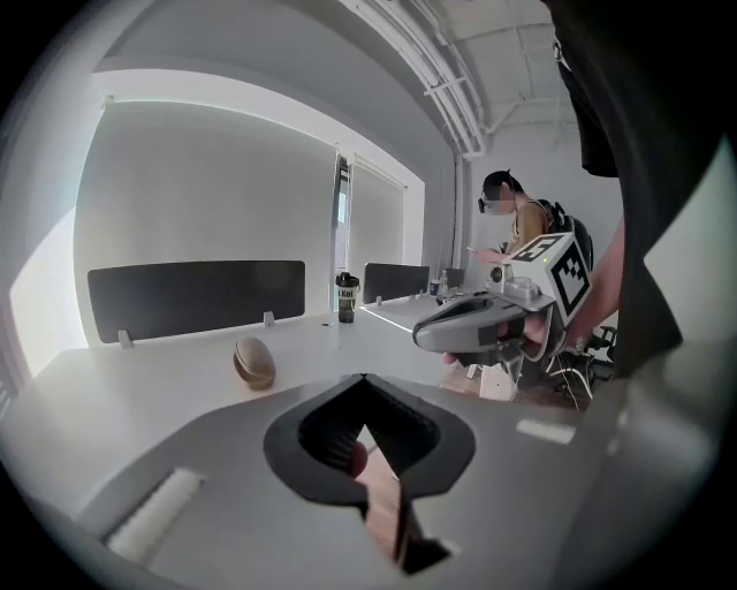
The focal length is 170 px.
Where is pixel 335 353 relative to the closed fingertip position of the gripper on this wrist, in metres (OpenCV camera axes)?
(-0.099, 0.119, 0.372)

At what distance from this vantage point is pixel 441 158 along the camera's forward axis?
5.262 ft

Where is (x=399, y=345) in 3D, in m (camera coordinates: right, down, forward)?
(0.106, 0.171, 0.556)

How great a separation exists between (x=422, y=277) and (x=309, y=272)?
884 mm

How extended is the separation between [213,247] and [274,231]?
27.8 centimetres

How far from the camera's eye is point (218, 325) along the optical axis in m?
0.481

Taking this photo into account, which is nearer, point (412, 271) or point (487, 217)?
point (412, 271)

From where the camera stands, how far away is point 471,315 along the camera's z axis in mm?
150

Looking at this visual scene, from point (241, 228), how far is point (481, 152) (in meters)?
3.079

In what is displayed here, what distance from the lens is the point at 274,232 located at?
2.396 ft

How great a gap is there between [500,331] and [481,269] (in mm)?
2514

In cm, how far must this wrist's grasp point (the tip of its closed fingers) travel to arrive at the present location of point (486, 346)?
10.5

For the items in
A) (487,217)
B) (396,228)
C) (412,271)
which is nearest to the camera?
(412,271)

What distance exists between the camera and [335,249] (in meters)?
1.071

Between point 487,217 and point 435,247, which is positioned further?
point 487,217

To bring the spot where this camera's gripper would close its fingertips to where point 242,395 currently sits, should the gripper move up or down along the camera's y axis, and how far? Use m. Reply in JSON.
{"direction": "down", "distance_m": 0.152}

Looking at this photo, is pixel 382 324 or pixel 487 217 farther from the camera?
pixel 487 217

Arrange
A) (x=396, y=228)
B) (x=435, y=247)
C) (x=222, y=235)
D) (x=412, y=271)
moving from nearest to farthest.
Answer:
(x=222, y=235), (x=412, y=271), (x=396, y=228), (x=435, y=247)

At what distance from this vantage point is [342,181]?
1017mm

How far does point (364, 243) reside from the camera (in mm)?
1184

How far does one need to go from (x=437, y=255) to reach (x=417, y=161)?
915 mm

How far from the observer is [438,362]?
1.504ft

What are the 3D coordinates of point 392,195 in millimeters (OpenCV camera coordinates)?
(209, -823, 1333)

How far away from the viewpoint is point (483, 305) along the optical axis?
6.94 inches

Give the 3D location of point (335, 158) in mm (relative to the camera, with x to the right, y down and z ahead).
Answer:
(-186, -804, 872)

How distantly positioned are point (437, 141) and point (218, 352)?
8.127 feet

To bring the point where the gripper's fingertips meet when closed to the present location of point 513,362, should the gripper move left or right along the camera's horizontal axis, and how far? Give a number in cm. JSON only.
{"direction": "right", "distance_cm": 14.6}
